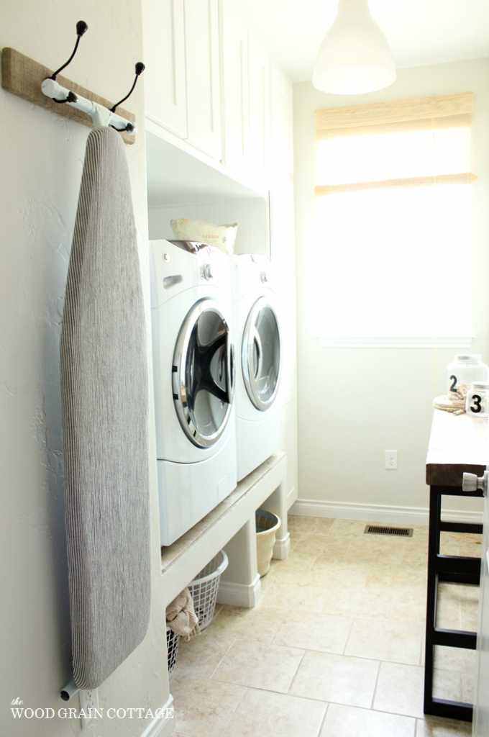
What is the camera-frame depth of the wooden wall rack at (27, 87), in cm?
107.9
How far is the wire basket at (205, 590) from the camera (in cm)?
221.5
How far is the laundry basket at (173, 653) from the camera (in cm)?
196.6
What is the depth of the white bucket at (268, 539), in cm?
264.8
